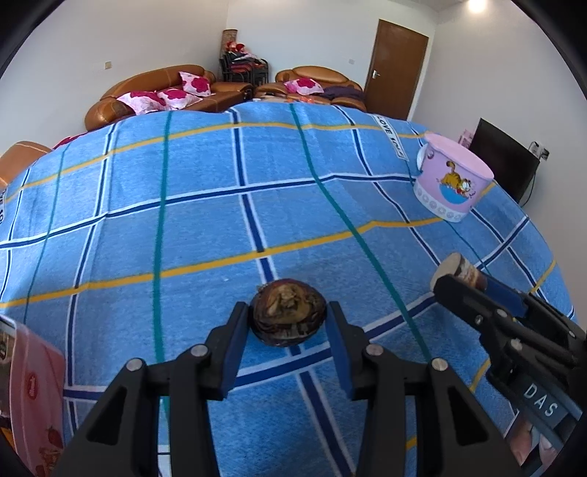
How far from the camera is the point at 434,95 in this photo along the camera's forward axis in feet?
7.593

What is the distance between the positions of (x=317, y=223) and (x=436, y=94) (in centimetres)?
393.4

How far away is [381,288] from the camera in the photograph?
14.7 cm

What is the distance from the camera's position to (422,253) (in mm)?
179

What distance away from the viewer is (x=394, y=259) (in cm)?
16.5

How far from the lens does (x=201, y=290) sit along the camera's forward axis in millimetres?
136

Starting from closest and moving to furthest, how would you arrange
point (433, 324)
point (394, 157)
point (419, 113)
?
point (433, 324), point (394, 157), point (419, 113)

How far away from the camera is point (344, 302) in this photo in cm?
13.9

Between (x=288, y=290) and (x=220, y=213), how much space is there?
4.03 inches

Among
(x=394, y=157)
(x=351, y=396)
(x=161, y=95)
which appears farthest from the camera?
(x=161, y=95)

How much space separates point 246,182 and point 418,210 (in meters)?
0.194

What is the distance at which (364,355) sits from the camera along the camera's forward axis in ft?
0.246

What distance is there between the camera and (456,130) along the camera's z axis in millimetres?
2045

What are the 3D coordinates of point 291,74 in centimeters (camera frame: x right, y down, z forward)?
(7.7, -270.9, 266.1)

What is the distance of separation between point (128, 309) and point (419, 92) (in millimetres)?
4481

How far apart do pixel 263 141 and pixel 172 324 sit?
0.197 metres

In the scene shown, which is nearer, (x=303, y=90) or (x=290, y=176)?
(x=290, y=176)

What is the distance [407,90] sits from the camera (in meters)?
2.712

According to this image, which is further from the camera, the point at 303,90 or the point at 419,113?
the point at 419,113

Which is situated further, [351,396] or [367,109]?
[367,109]

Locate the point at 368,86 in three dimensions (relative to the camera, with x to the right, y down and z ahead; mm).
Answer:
(1374, -2784, 2852)

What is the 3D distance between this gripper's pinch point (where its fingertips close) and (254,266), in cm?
4.0

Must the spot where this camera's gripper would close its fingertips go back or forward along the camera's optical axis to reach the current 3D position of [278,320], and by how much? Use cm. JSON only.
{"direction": "back", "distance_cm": 2.5}

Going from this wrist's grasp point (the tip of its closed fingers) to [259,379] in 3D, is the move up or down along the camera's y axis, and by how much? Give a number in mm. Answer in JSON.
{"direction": "down", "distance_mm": 34}

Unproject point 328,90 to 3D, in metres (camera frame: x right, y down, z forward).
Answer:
(0.586, -2.265, 2.523)

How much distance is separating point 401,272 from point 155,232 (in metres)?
0.199

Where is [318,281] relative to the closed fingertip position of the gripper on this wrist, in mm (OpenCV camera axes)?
(22, -14, 18)
